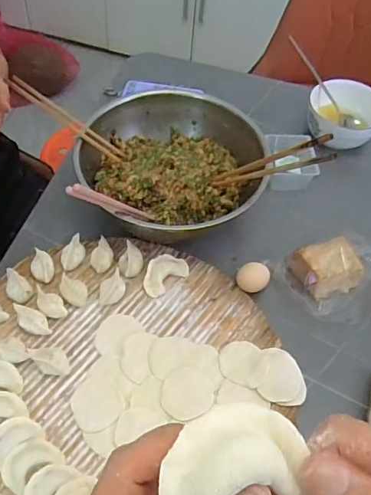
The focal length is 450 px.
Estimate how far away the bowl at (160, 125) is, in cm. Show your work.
Edge pixels: (73, 154), (266, 154)
Real size ≈ 28.7 cm
Size in pixels = 266 - 73 = 193 px
Distance from the camera = focal length × real size / size in pixels = 450 × 28.7 / 193 = 66.9 cm
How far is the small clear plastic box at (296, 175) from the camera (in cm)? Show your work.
Edge pixels: (292, 134), (292, 191)
Real size ≈ 9.1 cm
Size in pixels = 191 - 134 = 57 px
Distance from the camera = focal length × real size / size in pixels = 450 × 9.1 / 57 = 71.8 cm
